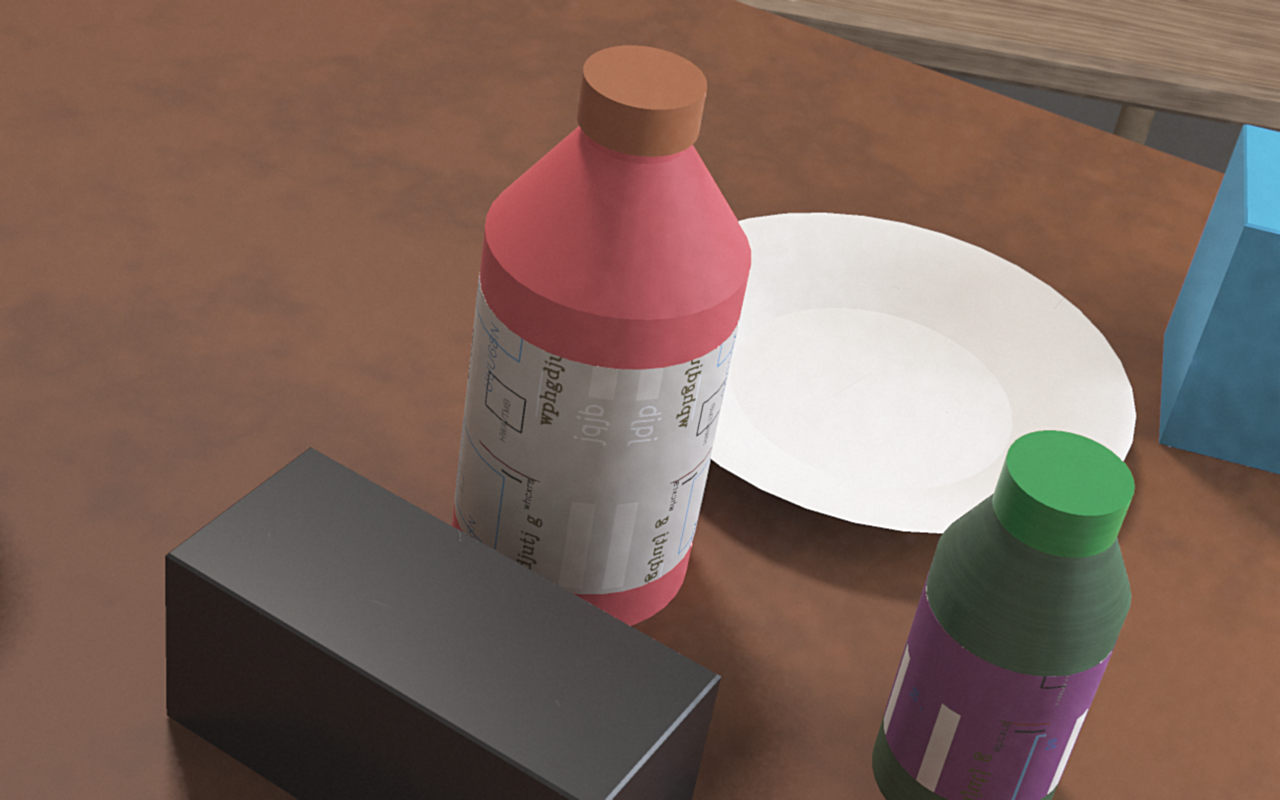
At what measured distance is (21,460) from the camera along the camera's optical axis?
572 millimetres

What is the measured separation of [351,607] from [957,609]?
14.2cm

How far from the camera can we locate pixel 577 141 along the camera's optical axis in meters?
0.488

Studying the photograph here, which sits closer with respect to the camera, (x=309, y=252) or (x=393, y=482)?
(x=393, y=482)

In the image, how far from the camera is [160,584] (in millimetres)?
541

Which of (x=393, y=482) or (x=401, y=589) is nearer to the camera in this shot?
(x=401, y=589)

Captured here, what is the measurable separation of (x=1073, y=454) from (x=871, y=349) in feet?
0.659

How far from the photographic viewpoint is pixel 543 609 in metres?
0.474

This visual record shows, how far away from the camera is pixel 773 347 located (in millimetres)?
658

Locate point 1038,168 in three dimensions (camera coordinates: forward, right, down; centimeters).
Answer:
(78.1, 15.5, -9.0)

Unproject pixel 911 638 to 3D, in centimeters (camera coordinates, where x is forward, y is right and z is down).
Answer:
(49.8, 6.7, 5.9)

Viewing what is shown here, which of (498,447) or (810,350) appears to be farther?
(810,350)

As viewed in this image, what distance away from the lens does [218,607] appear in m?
0.469

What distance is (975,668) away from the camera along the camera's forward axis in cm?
47.5

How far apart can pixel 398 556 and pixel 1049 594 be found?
153mm

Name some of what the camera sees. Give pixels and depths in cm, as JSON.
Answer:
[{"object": "plate", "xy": [902, 370], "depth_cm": 65.8}]

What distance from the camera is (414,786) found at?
461mm

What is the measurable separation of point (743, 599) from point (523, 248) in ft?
0.445
